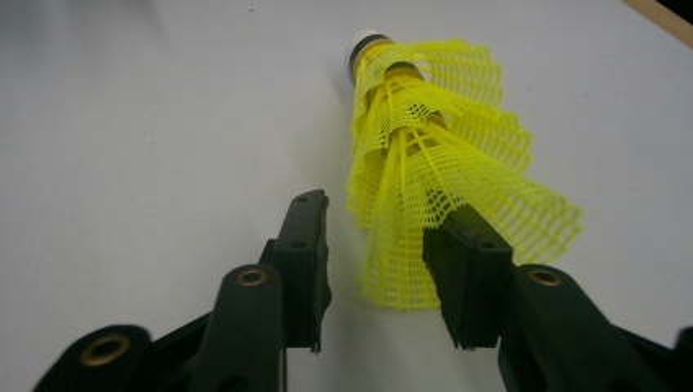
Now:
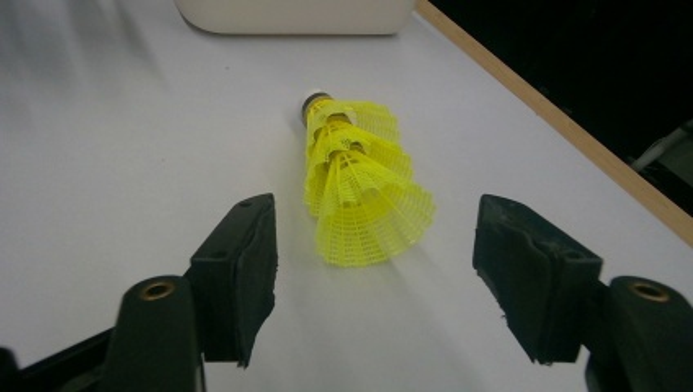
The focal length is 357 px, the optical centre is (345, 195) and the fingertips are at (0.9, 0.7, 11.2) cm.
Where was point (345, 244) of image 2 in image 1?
[410, 273]
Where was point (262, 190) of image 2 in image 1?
[301, 186]
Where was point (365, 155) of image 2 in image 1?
[448, 132]
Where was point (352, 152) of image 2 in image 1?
[426, 127]
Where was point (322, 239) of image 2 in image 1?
[375, 265]
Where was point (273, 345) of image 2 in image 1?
out of view
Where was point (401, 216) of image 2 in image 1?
[505, 234]
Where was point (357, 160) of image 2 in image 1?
[435, 141]
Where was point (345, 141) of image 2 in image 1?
[415, 108]
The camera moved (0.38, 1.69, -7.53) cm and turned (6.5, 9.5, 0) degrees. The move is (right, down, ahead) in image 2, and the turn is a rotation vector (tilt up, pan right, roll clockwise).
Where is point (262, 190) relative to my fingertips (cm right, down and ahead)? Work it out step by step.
In image 1: (301, 186)
Lens distortion: small
Without the rotation = (301, 186) rotated by (-6.5, -9.5, 0) degrees = (239, 227)
Disparity in y = 227 - 190 = 37 px
Pixels from centre = 227 - 195 = 32 px
Depth = (focal length · move down - pixels from centre · move ahead) / disparity = (357 · 1.69 - 32 · (-7.53)) / 37 = (603.33 - (-240.96)) / 37 = 844.29 / 37 = 22.8 cm
Right of the camera = (x - centre x) · depth / focal length = (262 - 345) · 22.8 / 357 = -5.3 cm
Down from the camera = (y - centre y) · depth / focal length = (190 - 195) · 22.8 / 357 = -0.3 cm
Offset = (right, down, depth) - fingertips = (-5.3, -0.3, 22.8) - (0.9, 0.7, 11.2) = (-6.2, -1.0, 11.6) cm
Between the fingers? no
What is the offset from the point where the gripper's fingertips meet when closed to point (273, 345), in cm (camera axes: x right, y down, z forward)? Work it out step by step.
In image 1: out of view, so can't triangulate
Depth ≈ 16.5 cm
Right of the camera = (x - centre x) · depth / focal length = (273 - 345) · 16.5 / 357 = -3.3 cm
Down from the camera = (y - centre y) · depth / focal length = (345 - 195) · 16.5 / 357 = 6.9 cm
Offset = (right, down, depth) - fingertips = (-3.3, 6.9, 16.5) - (0.9, 0.7, 11.2) = (-4.2, 6.2, 5.3) cm
Between the fingers? no
